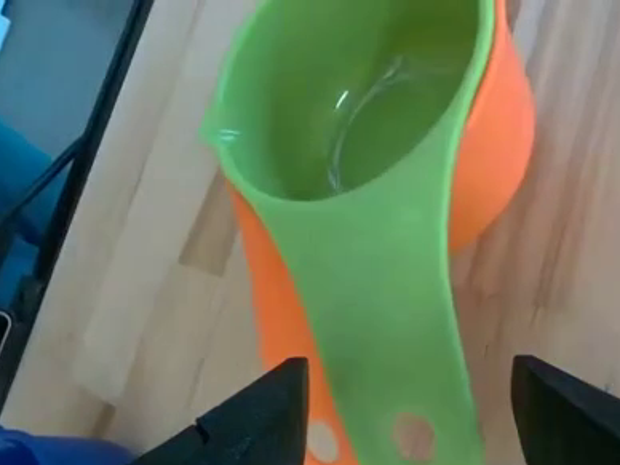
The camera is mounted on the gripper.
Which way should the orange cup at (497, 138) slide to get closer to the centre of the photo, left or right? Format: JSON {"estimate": "left"}
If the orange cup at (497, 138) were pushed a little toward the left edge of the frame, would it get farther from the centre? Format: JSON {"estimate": "no"}
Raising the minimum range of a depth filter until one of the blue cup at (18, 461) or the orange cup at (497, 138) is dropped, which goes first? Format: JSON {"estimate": "the orange cup"}
